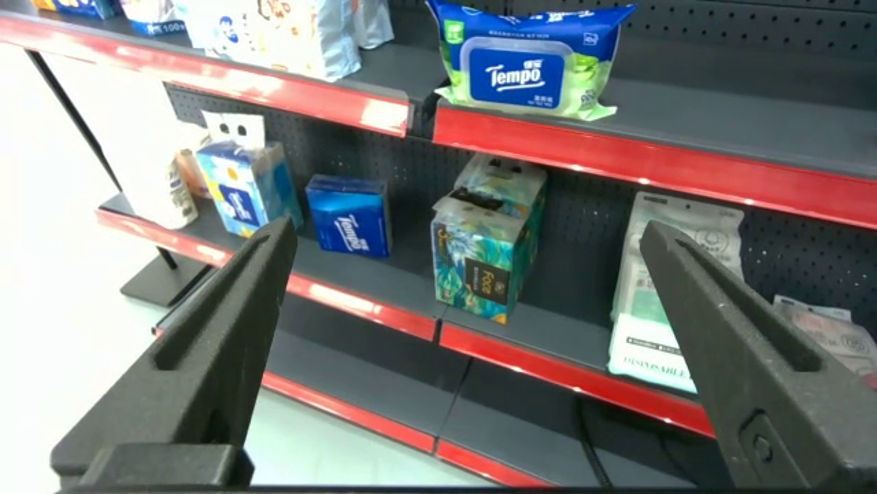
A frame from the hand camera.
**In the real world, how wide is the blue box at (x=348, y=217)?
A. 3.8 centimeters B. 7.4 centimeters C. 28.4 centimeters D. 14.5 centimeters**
D

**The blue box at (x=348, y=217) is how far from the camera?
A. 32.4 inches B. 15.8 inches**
A

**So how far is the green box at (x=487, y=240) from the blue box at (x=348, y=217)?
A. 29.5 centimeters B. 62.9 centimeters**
A

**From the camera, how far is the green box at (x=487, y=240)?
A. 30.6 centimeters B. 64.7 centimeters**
B

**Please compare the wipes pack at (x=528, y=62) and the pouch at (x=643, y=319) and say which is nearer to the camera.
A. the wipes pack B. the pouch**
A

